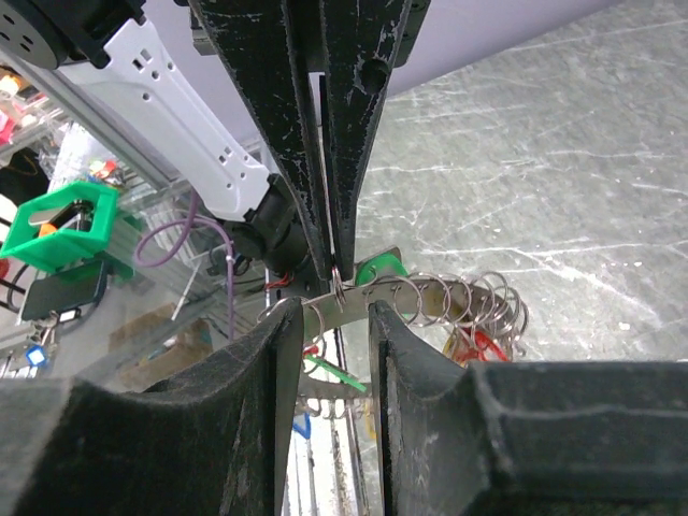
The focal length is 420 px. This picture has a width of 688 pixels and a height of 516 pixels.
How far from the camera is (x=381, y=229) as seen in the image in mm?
561

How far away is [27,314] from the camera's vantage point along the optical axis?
71.1 cm

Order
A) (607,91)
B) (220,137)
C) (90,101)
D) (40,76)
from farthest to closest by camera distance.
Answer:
1. (90,101)
2. (40,76)
3. (607,91)
4. (220,137)

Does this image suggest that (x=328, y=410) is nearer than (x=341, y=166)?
No

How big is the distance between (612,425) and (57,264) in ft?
2.964

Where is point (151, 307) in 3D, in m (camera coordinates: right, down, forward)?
(-0.354, 0.093, 0.740)

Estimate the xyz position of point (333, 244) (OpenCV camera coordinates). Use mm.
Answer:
(-6, -4, 148)

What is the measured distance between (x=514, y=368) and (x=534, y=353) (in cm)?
42.2

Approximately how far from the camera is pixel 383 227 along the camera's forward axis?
56.1 cm

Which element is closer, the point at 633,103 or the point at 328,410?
the point at 328,410

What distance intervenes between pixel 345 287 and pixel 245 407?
8.3 centimetres

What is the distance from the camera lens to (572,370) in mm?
38

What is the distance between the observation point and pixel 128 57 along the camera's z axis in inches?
12.05

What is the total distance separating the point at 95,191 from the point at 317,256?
0.757 meters

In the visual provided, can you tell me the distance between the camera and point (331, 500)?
41.3 centimetres

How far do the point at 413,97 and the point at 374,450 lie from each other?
1.700 ft

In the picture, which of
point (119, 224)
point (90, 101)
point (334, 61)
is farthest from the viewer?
point (119, 224)

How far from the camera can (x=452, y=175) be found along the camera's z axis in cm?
56.5

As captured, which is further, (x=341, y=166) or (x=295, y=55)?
(x=341, y=166)

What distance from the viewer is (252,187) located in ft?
1.431

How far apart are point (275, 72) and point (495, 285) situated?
414 mm

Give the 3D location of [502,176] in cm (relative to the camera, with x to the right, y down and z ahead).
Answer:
(19.1, -9.9, 53.6)

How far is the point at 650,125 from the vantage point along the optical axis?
50.0 cm
